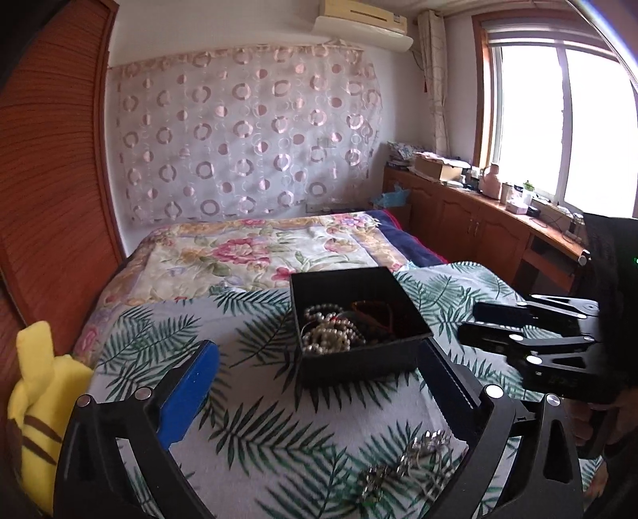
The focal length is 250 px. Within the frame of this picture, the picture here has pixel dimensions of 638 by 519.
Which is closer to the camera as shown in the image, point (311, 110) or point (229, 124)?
point (229, 124)

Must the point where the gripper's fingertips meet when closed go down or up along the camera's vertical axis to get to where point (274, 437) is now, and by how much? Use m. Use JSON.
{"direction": "down", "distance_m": 0.110}

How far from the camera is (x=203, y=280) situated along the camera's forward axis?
2.791ft

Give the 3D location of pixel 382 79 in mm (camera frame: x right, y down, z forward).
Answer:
(579, -1734, 1658)

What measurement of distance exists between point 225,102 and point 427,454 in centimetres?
213.0

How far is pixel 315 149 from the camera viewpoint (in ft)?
6.151

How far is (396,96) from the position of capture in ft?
5.793

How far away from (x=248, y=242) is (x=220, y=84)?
1.382 m

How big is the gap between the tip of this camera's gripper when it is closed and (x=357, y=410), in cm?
12.5

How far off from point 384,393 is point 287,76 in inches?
83.21

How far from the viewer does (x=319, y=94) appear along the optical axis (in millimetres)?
1624

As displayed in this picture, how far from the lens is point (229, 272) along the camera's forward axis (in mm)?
905

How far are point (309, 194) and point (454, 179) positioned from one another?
121.8cm

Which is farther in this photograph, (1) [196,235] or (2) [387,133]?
(2) [387,133]

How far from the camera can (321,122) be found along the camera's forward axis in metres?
1.759

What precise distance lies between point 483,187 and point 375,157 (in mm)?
1045

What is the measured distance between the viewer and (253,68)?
53.95 inches

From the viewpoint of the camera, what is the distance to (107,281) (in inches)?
31.27

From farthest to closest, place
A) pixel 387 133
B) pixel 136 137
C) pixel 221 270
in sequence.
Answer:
pixel 387 133 > pixel 136 137 > pixel 221 270

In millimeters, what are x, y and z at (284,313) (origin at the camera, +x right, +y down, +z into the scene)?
(-45, 55, 317)

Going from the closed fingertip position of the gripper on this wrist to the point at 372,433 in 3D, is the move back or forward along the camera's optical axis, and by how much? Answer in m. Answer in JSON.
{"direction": "forward", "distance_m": 0.050}

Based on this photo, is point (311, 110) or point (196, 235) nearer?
point (196, 235)

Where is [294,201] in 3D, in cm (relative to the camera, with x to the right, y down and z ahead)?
(-20.6, -60.9, 207.1)

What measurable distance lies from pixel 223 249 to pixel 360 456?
1.068 meters

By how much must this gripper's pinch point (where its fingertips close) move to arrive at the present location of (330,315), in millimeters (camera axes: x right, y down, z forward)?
(15, 16, 153)

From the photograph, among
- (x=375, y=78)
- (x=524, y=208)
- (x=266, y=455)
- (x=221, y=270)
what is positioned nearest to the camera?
(x=266, y=455)

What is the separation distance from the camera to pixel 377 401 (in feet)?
0.689
